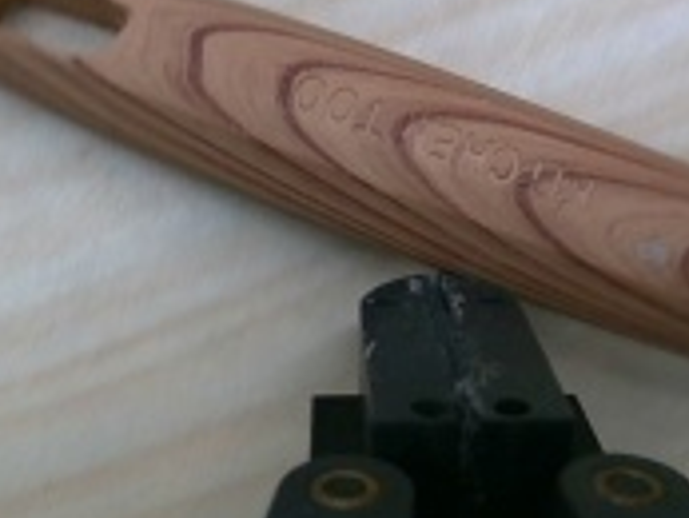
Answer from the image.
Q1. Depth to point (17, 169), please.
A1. 12.3cm.

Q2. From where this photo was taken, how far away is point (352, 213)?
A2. Looks like 10.8cm.

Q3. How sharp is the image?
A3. Blurry and low resolution

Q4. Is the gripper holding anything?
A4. No, its black jaws look closed with nothing visibly held between them.

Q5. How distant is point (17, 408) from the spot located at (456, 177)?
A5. Roughly 6.9cm.

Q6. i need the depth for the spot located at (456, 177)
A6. Approximately 10.4cm.

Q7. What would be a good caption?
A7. Black gripper beside a wooden handle

